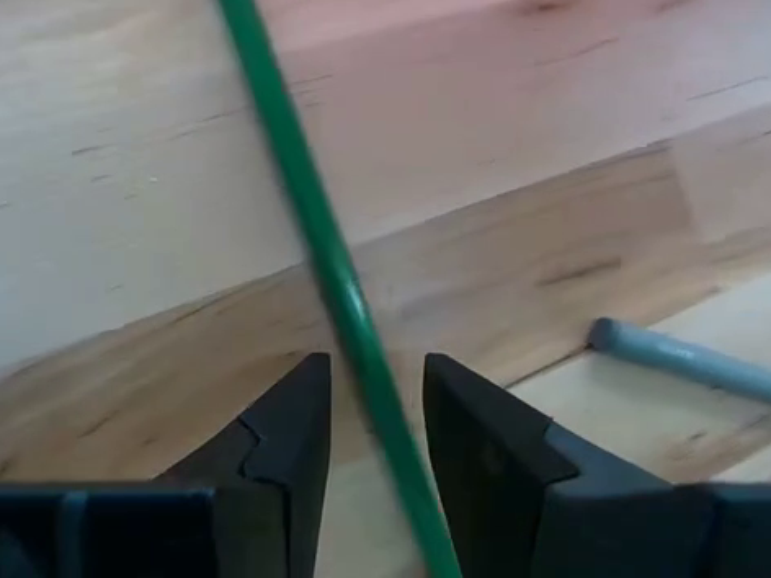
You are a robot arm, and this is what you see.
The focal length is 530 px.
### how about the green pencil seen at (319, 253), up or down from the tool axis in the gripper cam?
up

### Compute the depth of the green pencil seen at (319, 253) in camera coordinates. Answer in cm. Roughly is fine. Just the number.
11

